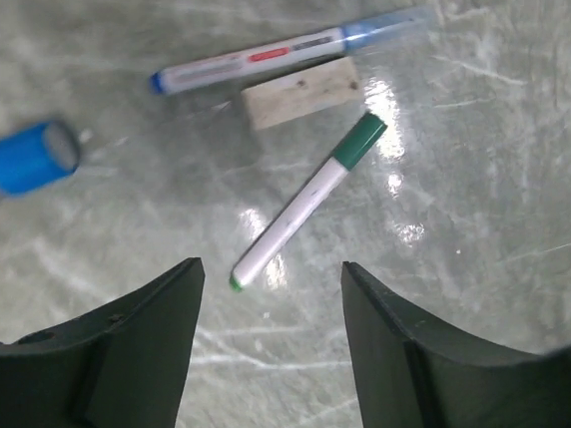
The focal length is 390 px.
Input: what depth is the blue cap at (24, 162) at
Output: Approx. 177 millimeters.
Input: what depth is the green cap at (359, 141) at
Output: Approx. 204 millimeters.
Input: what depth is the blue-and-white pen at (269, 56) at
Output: Approx. 183 millimeters.
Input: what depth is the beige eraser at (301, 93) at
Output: Approx. 188 millimeters.
